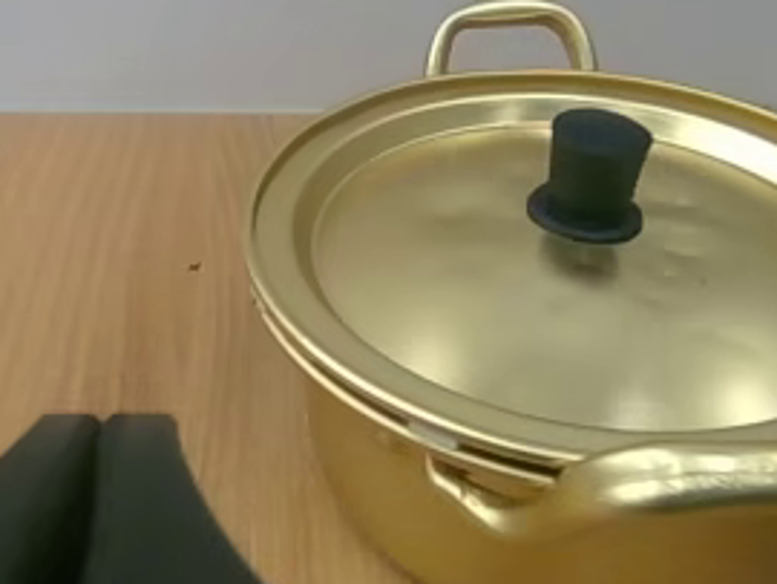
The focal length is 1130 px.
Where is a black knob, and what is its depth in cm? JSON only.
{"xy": [597, 148], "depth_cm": 25.6}
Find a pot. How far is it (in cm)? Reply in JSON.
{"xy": [617, 326], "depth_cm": 24.2}
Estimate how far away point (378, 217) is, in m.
0.290
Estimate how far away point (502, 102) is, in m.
0.336
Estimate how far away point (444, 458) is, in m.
0.221
